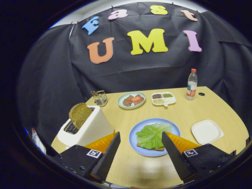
Prompt: What's the camera's distance to the white square tray at (206, 131)? Answer in a sentence.
Response: The distance from the camera to the white square tray at (206, 131) is 18.1 cm.

Prompt: What is the depth value of the green lettuce leaf at (152, 135)? Answer in a sentence.
Response: The distance between the camera and the green lettuce leaf at (152, 135) comes out to 26.7 cm.

Prompt: Is the surface at (126, 100) more distant from the camera than 43 cm?
Response: yes

Prompt: Do you think the brown bread slice at (79, 114) or the blue plate at (133, 135) is closer to the camera? Answer in a sentence.
Response: Of the brown bread slice at (79, 114) and the blue plate at (133, 135), the camera is closer to the brown bread slice.

Prompt: The red cap at (193, 70) vs the white toaster at (88, 128): how much deeper into the scene is the first? Answer in a sentence.
Response: Seen from the camera, the red cap at (193, 70) lies further off than the white toaster at (88, 128) by about 12.9 cm.

Prompt: What's the camera's distance to the surface at (135, 158)? Tell me briefly.
Response: The surface at (135, 158) sits 20.6 cm from the camera.

